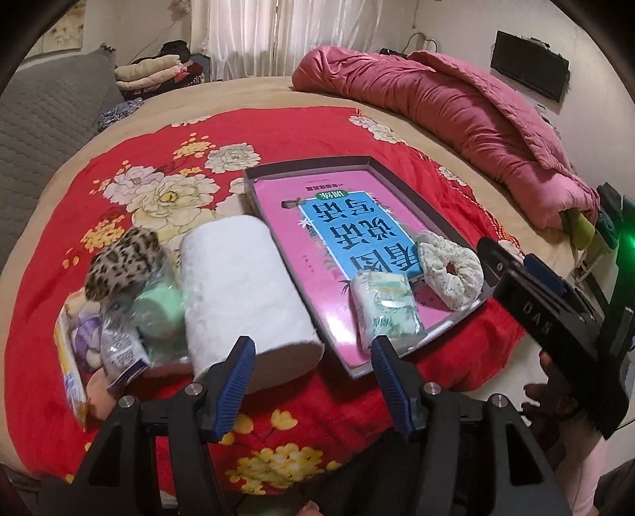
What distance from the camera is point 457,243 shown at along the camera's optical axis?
0.284 metres

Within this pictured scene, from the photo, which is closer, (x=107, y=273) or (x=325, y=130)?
(x=107, y=273)

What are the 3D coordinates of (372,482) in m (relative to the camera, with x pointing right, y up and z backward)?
(0.052, -0.188, -0.161)

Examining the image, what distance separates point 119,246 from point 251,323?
11.1cm

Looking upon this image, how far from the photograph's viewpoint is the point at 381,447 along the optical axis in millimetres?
181

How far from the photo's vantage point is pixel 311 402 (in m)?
0.177

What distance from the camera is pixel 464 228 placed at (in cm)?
33.0

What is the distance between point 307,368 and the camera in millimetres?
179

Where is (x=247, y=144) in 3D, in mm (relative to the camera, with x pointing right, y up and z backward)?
(-141, 279, -444)

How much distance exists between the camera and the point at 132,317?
0.138 metres

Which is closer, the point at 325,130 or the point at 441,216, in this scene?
the point at 441,216

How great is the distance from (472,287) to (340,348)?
6.41 inches

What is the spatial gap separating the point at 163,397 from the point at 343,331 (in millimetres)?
171

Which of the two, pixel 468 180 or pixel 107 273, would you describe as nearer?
pixel 107 273

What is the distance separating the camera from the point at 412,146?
552 mm

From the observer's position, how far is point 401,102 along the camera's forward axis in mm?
713

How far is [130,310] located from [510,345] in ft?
1.376

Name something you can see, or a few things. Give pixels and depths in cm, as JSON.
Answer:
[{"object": "roll", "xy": [246, 294], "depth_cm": 14.7}, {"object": "tissue pack", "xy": [387, 306], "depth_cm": 20.1}]
